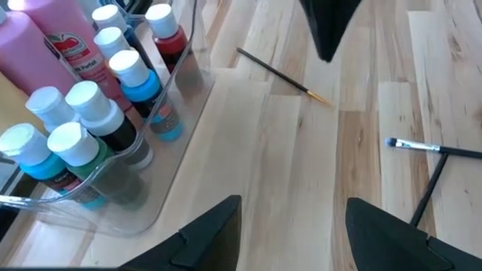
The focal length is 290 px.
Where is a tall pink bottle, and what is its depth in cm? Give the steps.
Pixel: (17, 48)
Edges: (1, 70), (39, 29)
Apparent span = √((39 - 1)² + (70 - 29)²) = 56 px
True span ≈ 4.4 cm
Depth = focal length × true span / apparent span = 290 × 4.4 / 56 = 22.8 cm
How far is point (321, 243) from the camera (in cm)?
25.3
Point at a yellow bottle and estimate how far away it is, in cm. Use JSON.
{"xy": [4, 112], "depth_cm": 22.5}
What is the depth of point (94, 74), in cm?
30.3
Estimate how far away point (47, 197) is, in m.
0.304
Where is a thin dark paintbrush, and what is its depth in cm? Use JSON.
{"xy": [241, 50], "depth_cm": 39.9}
